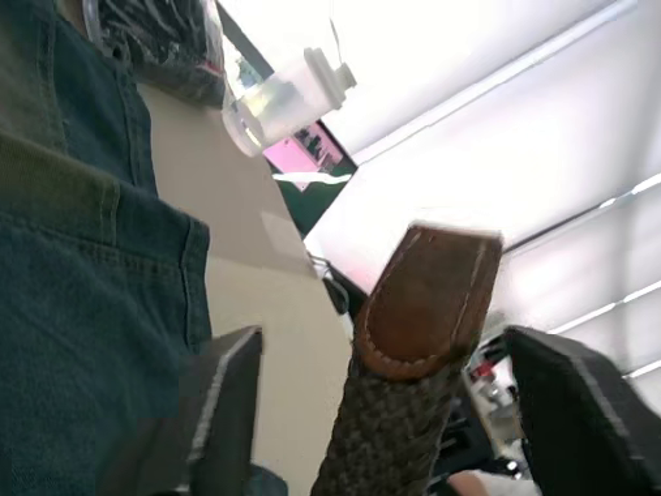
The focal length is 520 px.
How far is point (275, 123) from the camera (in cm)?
59.7
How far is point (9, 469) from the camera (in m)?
0.167
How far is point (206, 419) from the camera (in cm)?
6.9
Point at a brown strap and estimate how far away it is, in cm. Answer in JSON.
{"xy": [421, 316], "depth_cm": 9.0}
